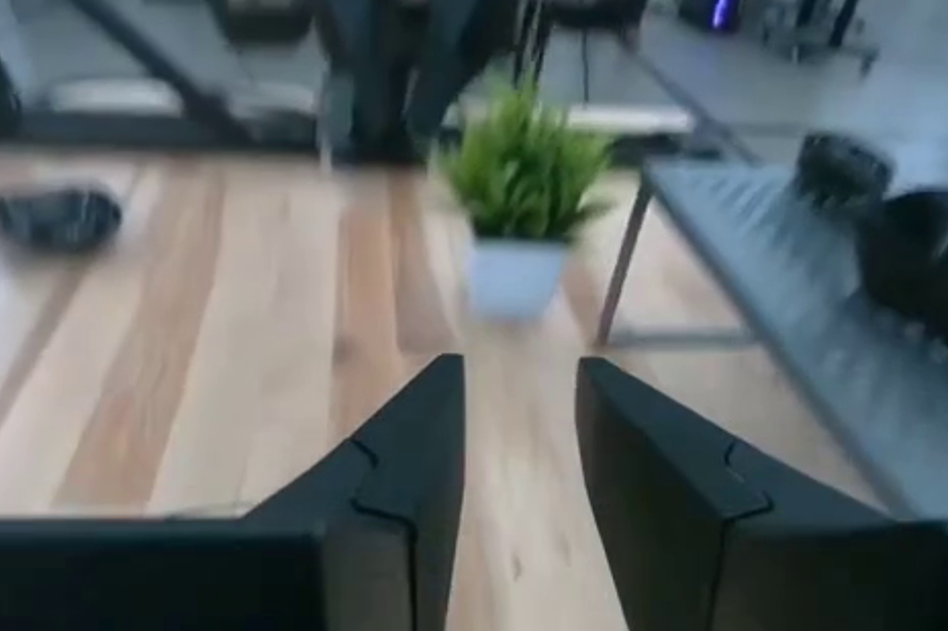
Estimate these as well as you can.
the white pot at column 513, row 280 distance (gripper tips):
354 millimetres.
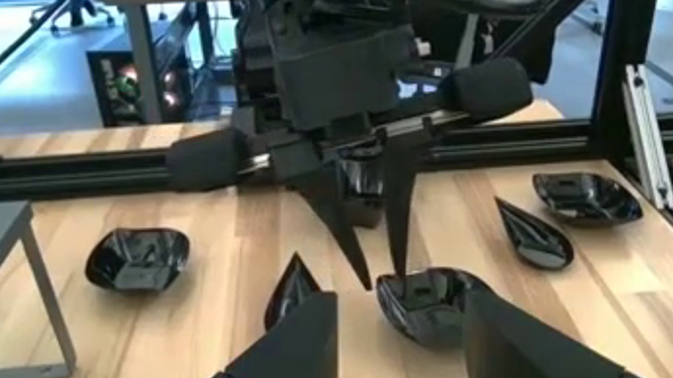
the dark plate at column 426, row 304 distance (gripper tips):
363 millimetres.
